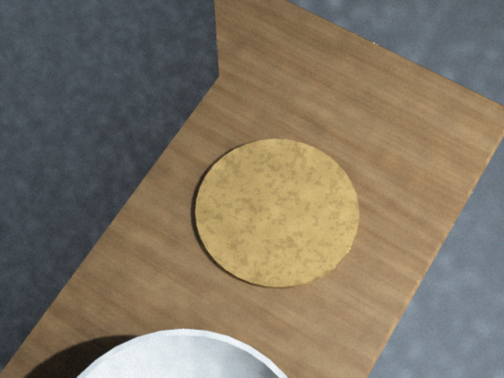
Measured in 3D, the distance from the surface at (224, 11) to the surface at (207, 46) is 7.7 cm.
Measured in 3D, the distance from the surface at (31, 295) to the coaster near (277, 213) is 14.8 cm.
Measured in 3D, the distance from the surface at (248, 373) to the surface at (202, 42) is 19.5 cm.
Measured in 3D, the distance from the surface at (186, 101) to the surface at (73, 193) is 11.2 cm.
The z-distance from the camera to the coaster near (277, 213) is 45.6 cm.
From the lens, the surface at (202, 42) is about 45.5 cm away.
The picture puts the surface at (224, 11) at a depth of 53.2 cm.
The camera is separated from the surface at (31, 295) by 40.6 cm.
